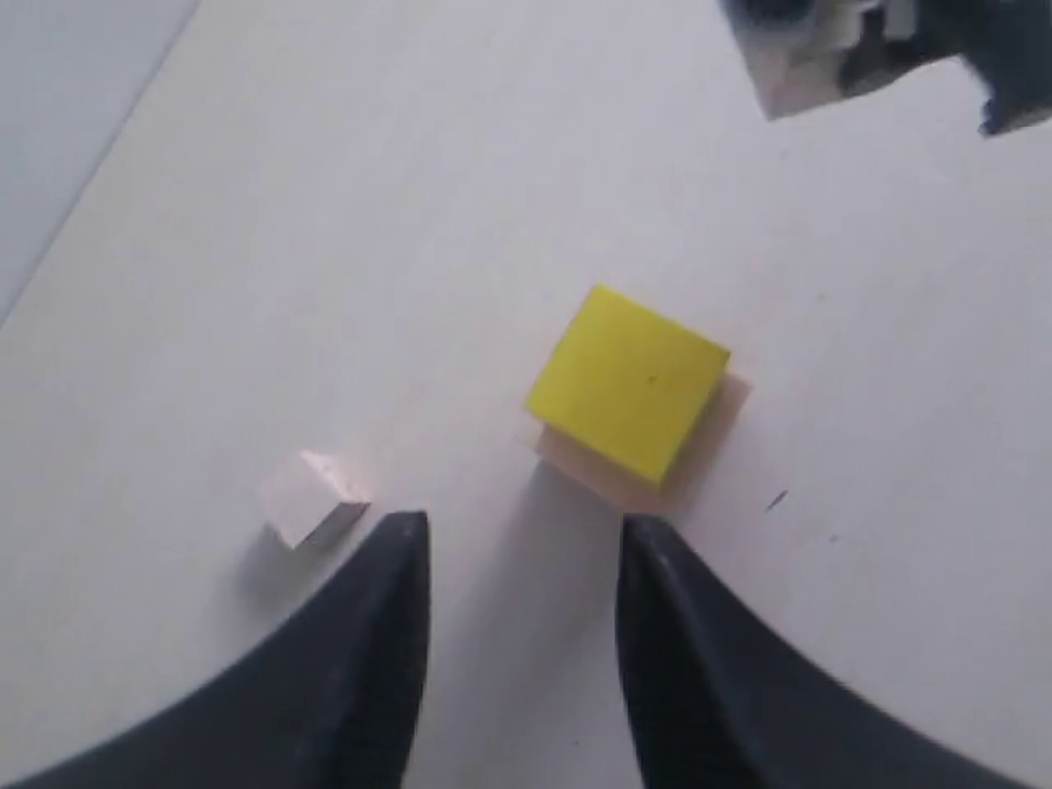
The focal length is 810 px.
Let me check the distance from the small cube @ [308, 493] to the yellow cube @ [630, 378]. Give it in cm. 20.7 centimeters.
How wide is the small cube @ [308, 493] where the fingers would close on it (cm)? 4.7 centimeters.
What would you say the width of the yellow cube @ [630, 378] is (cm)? 6.2 centimeters.
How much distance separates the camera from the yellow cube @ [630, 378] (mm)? 312 millimeters.
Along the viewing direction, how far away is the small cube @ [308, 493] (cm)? 43.2 centimeters.
